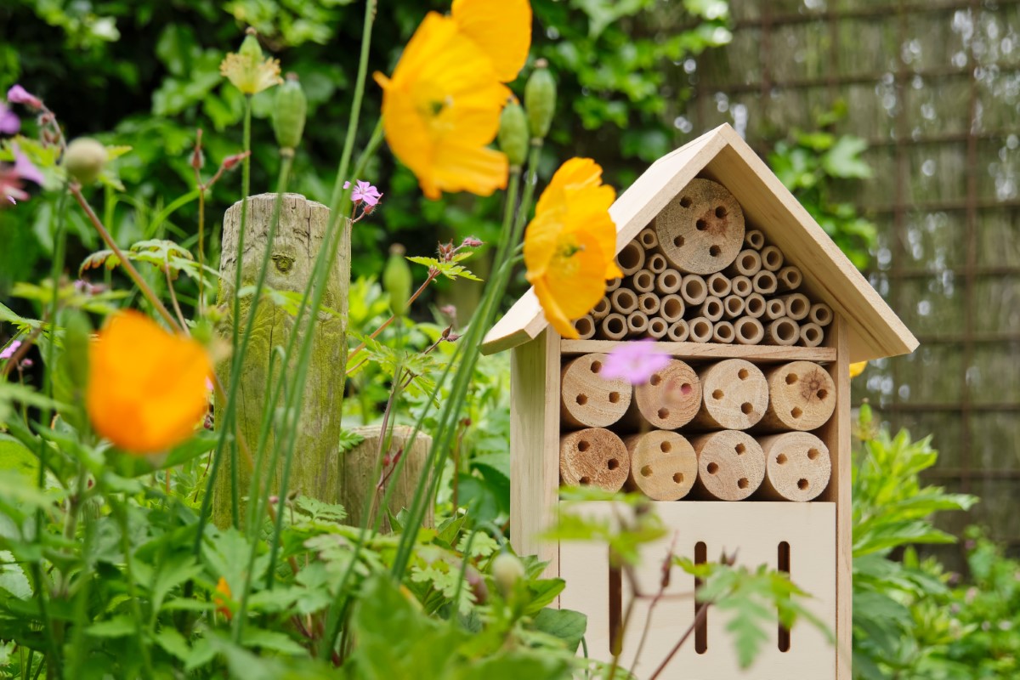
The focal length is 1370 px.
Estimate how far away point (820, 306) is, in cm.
75.2
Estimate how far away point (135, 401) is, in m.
0.416
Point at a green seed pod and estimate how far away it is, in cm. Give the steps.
Position in the image: (540, 100)
Edges: (539, 138), (541, 59)
Apparent size = sqrt((541 - 539)^2 + (138 - 59)^2) = 79 px
Physical size ≈ 2.9 cm
Depth = focal length * physical size / apparent size = 1370 * 2.9 / 79 = 50.3 cm
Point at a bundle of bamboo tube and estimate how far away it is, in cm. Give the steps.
Position in the image: (707, 280)
Edges: (609, 282), (831, 309)
Apparent size = sqrt((831 - 609)^2 + (309 - 282)^2) = 224 px
Physical size ≈ 12.1 cm
Depth = focal length * physical size / apparent size = 1370 * 12.1 / 224 = 74.0 cm
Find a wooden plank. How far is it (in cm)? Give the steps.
Position in the image: (715, 349)
Edges: (560, 346), (835, 356)
Apparent size = sqrt((835 - 560)^2 + (356 - 346)^2) = 275 px
Physical size ≈ 14.6 cm
Depth = focal length * physical size / apparent size = 1370 * 14.6 / 275 = 72.7 cm
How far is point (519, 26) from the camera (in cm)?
50.4
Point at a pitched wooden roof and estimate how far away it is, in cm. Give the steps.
Position in the image: (758, 213)
Edges: (614, 219), (917, 342)
Apparent size = sqrt((917 - 614)^2 + (342 - 219)^2) = 327 px
Physical size ≈ 17.3 cm
Depth = focal length * physical size / apparent size = 1370 * 17.3 / 327 = 72.5 cm
